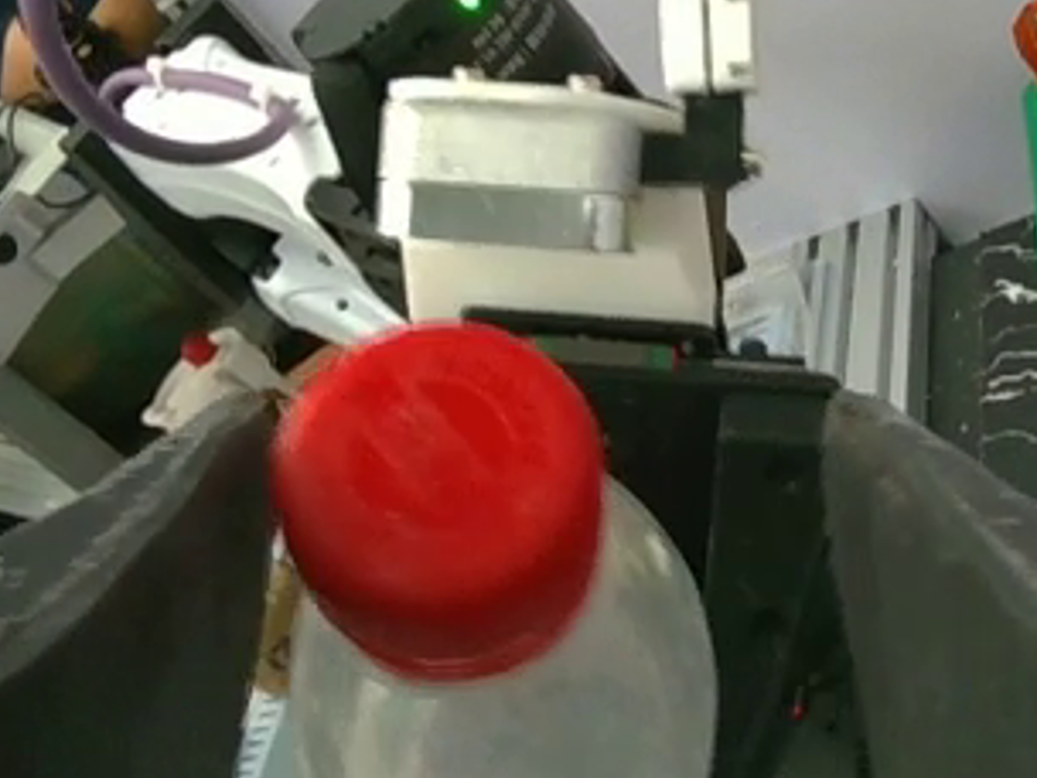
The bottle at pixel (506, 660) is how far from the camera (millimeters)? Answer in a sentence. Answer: From the viewpoint of this photo, the bottle at pixel (506, 660) is 130 millimeters away.
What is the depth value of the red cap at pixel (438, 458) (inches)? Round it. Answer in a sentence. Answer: Along the camera's viewing axis, the red cap at pixel (438, 458) is 5 inches out.
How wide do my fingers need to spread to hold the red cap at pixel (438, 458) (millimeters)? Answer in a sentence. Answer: The width across the red cap at pixel (438, 458) works out to 30 millimeters.
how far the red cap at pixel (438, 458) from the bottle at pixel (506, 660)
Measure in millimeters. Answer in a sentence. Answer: Between the red cap at pixel (438, 458) and the bottle at pixel (506, 660), the distance is 23 millimeters.
